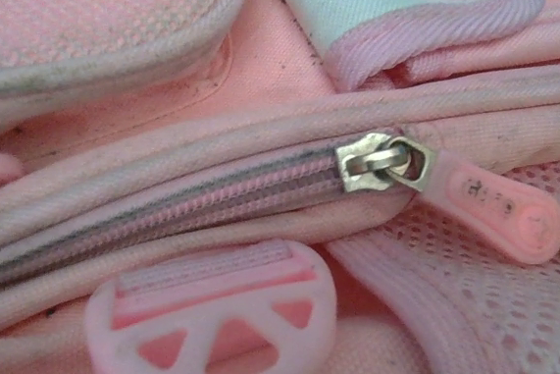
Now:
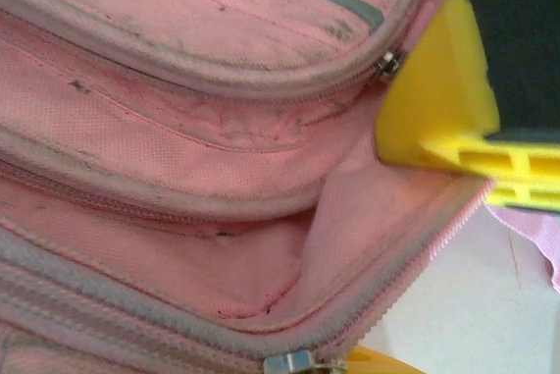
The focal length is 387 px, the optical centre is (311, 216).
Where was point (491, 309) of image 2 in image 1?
out of view
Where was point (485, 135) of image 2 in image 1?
moved
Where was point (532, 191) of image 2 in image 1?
moved
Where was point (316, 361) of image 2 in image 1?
moved
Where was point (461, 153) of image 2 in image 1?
moved
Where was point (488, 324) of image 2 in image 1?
out of view
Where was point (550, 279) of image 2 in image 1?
out of view
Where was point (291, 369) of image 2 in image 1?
moved
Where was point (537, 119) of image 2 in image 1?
moved
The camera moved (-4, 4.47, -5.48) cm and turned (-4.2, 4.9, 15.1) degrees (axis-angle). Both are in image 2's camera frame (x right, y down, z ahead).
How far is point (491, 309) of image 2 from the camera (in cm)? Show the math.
Same point in image 1: out of view, so can't triangulate
Depth by eye ≈ 21.8 cm
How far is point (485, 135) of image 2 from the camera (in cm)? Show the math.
Same point in image 1: it moved, so can't triangulate
Depth by eye ≈ 6.8 cm
